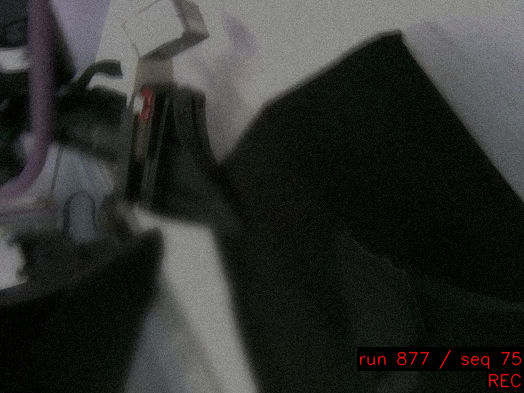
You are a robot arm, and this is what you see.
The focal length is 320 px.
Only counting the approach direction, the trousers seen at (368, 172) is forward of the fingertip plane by 6.8 cm.
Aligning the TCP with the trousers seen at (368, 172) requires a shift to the right.
